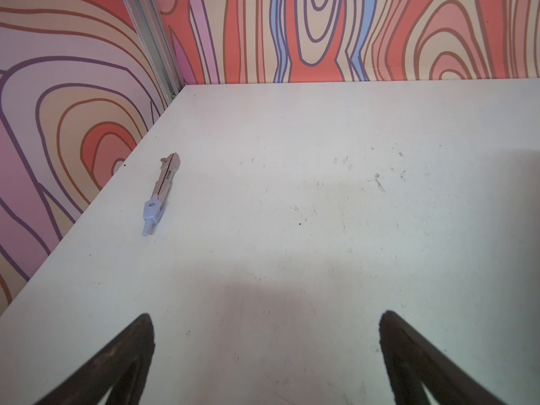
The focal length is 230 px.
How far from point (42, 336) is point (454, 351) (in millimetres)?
288

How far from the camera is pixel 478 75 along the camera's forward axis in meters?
0.363

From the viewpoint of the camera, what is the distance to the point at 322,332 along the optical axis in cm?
15.4

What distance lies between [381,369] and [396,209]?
123 millimetres

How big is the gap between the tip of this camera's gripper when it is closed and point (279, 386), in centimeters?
7.0

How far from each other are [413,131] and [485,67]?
0.208m

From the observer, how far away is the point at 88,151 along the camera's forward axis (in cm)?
28.6

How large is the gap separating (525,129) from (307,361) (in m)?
0.330

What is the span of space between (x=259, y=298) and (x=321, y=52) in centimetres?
37.5

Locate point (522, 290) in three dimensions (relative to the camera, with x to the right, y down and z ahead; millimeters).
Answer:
(172, 56, 161)

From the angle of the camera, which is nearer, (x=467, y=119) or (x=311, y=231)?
(x=311, y=231)

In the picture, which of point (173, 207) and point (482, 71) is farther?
point (482, 71)

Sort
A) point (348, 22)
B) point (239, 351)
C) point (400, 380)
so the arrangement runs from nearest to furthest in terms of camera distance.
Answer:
point (400, 380)
point (239, 351)
point (348, 22)

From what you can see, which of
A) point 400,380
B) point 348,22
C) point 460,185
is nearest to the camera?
point 400,380

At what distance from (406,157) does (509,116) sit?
146mm

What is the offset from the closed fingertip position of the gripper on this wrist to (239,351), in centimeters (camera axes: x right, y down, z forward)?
(-1.7, 4.3, 5.6)

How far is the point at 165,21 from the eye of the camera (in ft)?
1.225

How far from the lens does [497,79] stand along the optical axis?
1.072 ft

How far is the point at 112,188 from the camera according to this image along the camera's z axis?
0.266 metres

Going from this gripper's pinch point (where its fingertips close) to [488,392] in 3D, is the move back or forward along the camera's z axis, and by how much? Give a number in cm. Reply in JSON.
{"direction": "back", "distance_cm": 3.5}

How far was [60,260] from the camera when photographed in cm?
21.0

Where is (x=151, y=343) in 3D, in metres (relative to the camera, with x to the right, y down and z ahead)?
(-0.049, 0.054, 0.092)

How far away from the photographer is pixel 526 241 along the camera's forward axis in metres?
0.182

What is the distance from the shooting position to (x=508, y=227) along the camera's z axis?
190mm

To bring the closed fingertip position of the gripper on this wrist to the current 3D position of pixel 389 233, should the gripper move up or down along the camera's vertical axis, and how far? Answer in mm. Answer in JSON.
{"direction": "up", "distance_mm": 25}

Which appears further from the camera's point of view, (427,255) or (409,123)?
(409,123)

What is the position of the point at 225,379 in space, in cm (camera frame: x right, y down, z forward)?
(-2.8, 10.4, 14.3)
